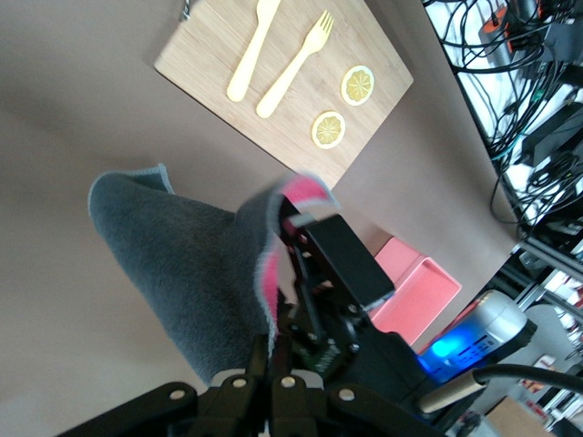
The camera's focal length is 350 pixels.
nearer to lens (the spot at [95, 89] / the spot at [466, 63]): the spot at [95, 89]
